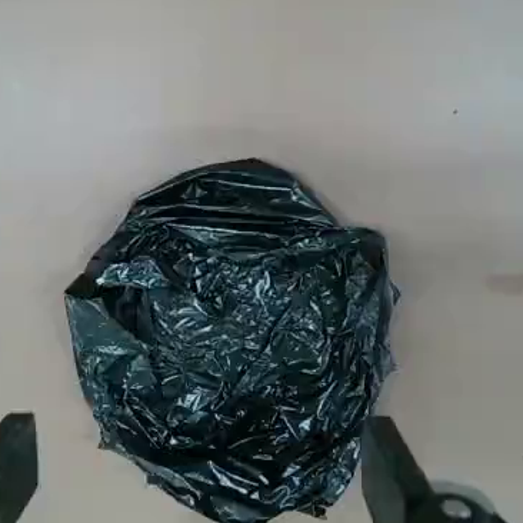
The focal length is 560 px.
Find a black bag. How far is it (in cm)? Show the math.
Location: (232, 312)
Endpoints: (147, 472), (329, 214)
Span in the image = √((329 − 147)² + (472 − 214)²) = 316 px
Real span ≈ 32.7 cm
Distance = focal length × real span / span in the image = 560 × 32.7 / 316 = 57.9 cm
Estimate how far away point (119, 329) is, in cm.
56.3
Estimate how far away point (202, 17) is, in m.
0.541
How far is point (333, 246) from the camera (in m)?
0.552
